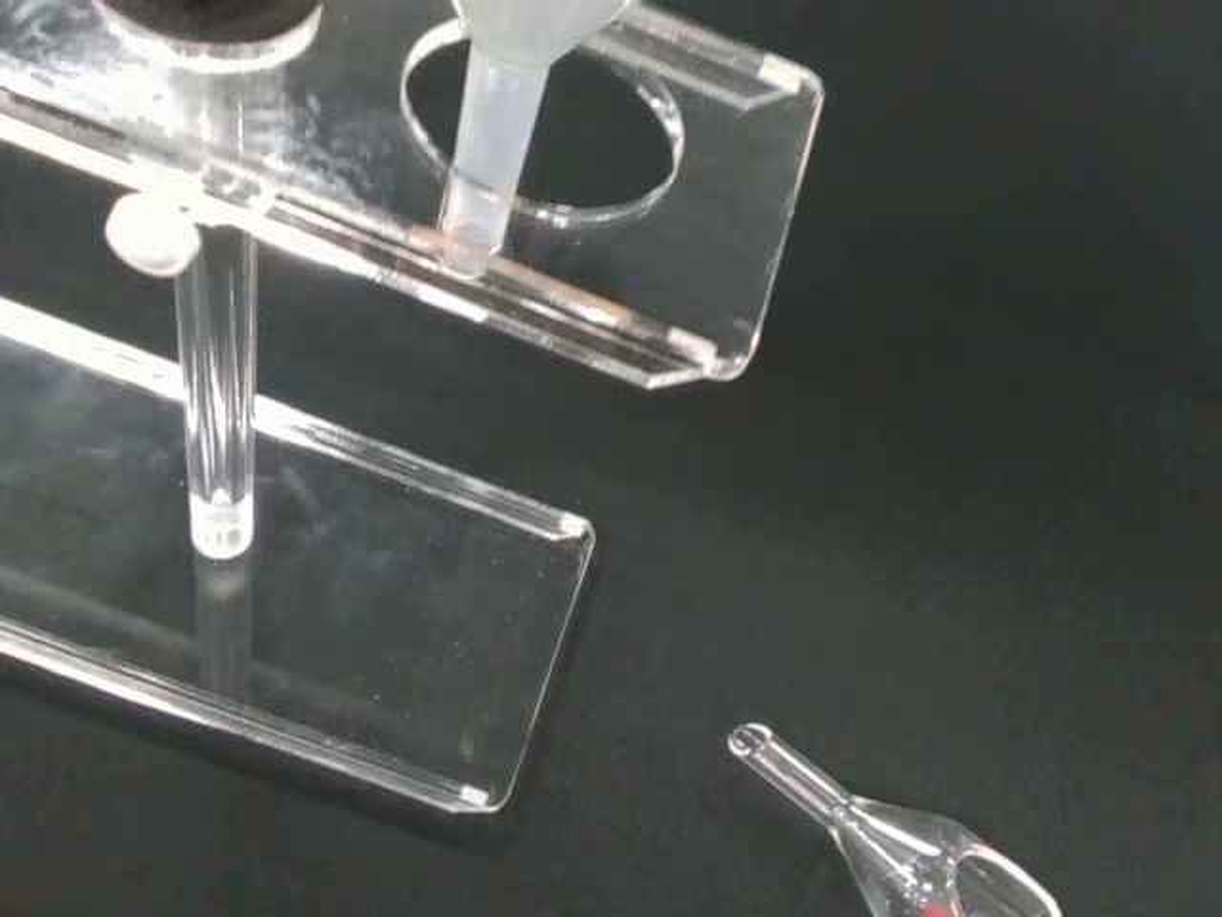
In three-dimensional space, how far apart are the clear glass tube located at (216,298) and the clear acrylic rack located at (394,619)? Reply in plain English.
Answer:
About 12.6 cm.
